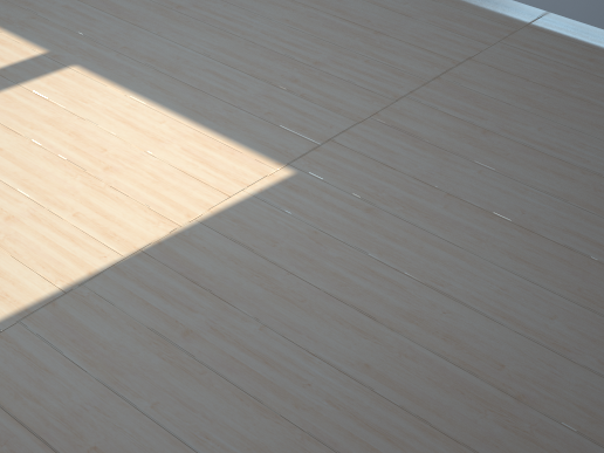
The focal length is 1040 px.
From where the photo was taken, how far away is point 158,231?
3.41 metres

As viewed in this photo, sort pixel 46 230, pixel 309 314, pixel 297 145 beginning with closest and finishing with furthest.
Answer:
pixel 309 314, pixel 46 230, pixel 297 145

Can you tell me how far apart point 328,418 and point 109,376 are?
0.61 m

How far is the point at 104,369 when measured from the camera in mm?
2857

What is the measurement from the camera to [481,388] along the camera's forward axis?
293 cm

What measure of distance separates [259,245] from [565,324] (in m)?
0.97

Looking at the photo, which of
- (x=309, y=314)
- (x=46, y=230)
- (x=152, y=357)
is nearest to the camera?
(x=152, y=357)

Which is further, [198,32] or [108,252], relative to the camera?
[198,32]

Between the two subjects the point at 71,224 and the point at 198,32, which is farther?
the point at 198,32

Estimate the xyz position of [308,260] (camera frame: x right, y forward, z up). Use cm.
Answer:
(2, 334, -11)

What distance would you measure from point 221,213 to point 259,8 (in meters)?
1.75

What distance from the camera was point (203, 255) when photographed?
3321 mm

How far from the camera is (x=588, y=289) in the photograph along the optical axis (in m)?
3.33

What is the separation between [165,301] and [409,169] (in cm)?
117

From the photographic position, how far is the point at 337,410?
281 centimetres

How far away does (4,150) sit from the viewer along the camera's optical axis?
3754mm

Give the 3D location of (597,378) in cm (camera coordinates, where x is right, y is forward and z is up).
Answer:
(82, 300, -43)

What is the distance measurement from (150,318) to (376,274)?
74 cm

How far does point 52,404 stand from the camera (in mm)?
2730

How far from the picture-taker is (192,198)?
11.8 ft

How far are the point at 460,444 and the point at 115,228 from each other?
134 cm

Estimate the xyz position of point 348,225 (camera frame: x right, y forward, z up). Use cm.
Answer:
(15, 352, 0)
